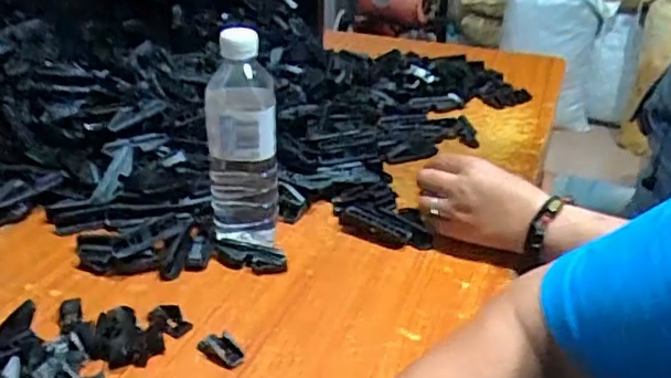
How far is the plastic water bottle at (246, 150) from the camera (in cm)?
61.2
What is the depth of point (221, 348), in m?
0.505
